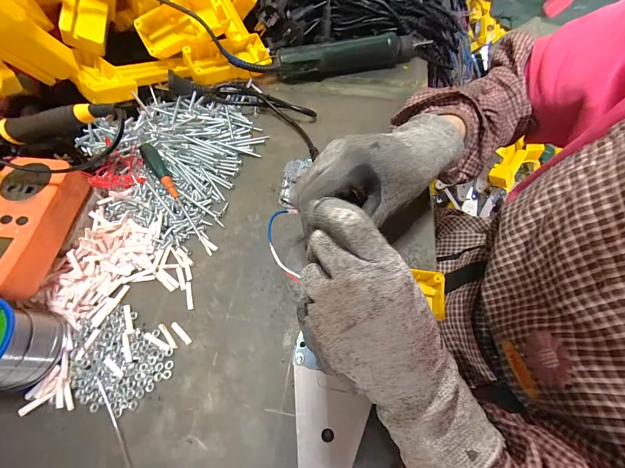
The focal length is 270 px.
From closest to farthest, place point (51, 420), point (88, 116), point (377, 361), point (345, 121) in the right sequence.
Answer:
point (377, 361) → point (51, 420) → point (88, 116) → point (345, 121)

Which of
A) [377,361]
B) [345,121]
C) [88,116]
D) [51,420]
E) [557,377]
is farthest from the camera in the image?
[345,121]

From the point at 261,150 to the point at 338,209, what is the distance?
240mm

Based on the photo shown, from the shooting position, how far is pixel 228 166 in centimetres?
33.7

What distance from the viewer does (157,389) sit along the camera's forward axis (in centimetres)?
23.0

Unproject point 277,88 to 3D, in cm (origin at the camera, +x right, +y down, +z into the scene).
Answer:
(-5.3, -22.1, 41.3)

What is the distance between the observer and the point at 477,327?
1.109 ft

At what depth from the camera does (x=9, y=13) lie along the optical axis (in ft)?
0.78

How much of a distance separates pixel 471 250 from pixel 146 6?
56.8 centimetres

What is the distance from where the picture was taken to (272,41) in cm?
42.2

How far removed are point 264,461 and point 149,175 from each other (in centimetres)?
30.1

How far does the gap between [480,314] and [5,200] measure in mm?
507

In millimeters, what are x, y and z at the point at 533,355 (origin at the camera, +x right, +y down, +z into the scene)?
(177, 97, 217)

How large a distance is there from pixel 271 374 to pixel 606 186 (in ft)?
0.96

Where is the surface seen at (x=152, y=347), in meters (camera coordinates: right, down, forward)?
(-0.142, 0.101, 0.241)

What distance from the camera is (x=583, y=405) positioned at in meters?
0.19

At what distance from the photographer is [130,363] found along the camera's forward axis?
234 millimetres

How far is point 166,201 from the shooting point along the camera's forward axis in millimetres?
303

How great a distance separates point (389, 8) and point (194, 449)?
60.6 centimetres

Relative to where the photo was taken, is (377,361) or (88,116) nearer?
(377,361)

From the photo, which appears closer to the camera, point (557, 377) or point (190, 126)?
point (557, 377)

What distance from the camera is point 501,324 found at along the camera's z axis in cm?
25.9

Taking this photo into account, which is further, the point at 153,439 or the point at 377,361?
the point at 153,439
